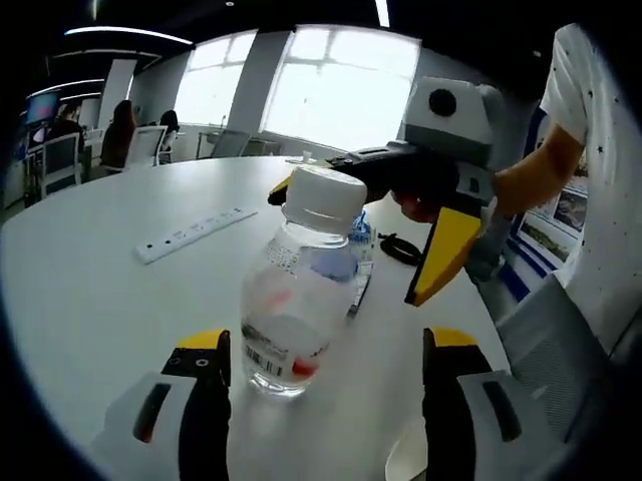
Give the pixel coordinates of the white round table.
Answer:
[90,291]

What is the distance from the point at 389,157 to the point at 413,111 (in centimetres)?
4.8

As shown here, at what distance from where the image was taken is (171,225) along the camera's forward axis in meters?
0.31

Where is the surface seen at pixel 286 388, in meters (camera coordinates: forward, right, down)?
(0.115, -0.027, 0.101)

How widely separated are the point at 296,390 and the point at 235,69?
147.27 inches

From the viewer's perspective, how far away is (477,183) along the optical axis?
0.11 meters

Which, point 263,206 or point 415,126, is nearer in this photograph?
point 415,126

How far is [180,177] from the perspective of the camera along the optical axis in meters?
0.56

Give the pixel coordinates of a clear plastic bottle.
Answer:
[301, 291]

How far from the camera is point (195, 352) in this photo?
68 millimetres

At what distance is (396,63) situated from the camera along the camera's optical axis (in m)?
1.78

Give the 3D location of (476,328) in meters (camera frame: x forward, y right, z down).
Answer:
(0.284, 0.272, 0.161)

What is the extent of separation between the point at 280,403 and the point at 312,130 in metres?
2.71

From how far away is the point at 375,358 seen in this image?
0.20 metres

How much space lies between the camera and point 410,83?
1826 millimetres

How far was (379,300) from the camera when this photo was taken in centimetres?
30.6

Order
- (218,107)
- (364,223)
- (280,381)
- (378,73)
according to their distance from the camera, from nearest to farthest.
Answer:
(280,381)
(364,223)
(378,73)
(218,107)

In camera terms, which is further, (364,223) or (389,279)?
(364,223)

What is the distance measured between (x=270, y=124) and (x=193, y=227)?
270.2 centimetres
